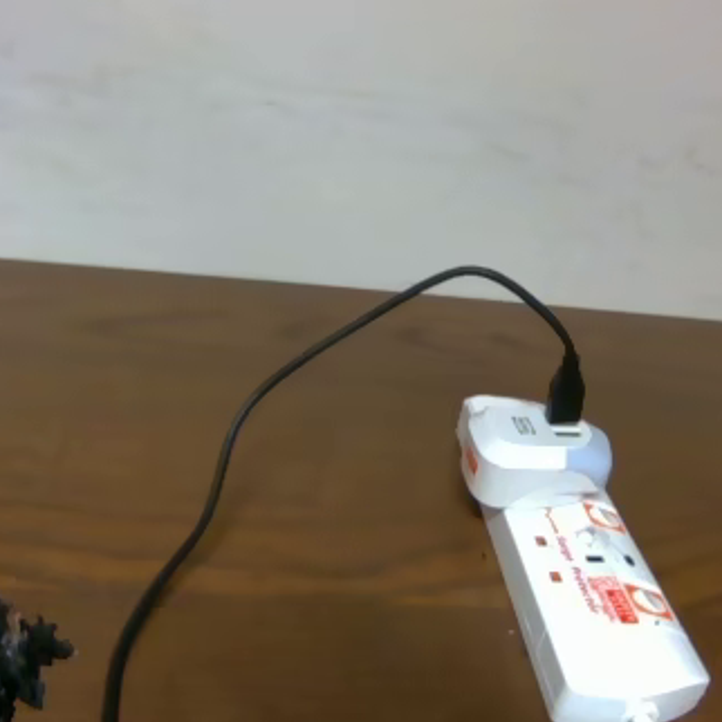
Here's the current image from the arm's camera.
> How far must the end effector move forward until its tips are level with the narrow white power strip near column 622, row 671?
138 mm
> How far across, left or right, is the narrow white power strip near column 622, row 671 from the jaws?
right by 96 mm
